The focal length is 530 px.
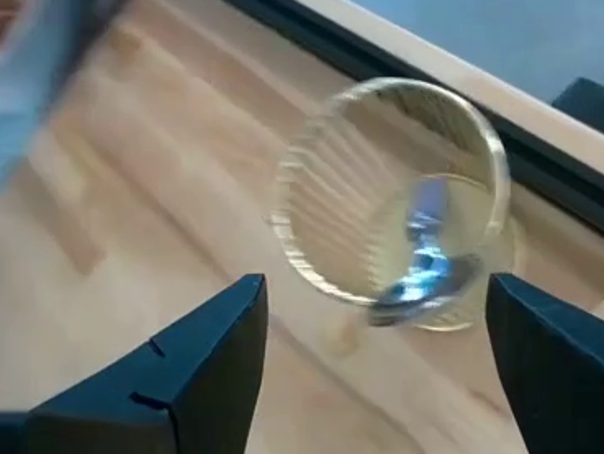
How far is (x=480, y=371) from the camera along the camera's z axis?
0.254 meters

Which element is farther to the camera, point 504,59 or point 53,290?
point 504,59

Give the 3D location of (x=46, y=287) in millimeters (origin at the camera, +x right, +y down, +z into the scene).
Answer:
(-189, 45, 413)

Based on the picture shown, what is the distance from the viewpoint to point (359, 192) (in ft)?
0.836

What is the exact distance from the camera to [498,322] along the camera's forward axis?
3.89 inches

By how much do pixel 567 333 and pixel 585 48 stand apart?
1.270 meters

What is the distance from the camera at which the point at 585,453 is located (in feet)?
0.235

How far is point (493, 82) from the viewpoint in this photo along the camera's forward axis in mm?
290

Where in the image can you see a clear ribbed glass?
(390,202)

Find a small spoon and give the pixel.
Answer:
[424, 254]

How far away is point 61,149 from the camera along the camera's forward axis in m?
0.452

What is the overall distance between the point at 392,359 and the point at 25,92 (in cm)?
34.8

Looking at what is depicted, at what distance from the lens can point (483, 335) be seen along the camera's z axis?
0.849 feet

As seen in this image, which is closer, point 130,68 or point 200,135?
point 200,135

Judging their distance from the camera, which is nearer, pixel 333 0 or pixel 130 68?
pixel 333 0

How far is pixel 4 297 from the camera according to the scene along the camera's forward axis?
0.432 meters

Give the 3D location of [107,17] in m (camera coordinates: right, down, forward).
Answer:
(-0.161, -0.174, 0.452)

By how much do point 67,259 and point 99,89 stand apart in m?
0.146

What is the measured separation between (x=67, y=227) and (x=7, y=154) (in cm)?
8.6
